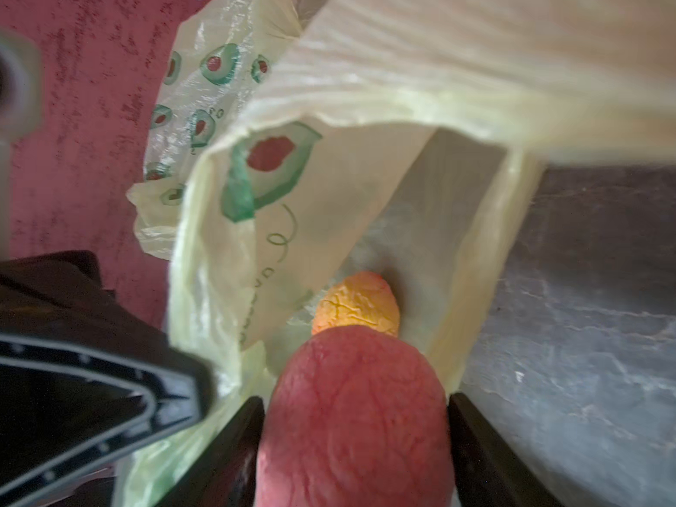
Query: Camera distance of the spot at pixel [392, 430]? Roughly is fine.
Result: 8 cm
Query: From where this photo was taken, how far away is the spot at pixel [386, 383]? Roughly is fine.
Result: 8 cm
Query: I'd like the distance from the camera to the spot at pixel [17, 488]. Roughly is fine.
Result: 9 cm
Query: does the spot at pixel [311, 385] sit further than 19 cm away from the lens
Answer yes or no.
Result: no
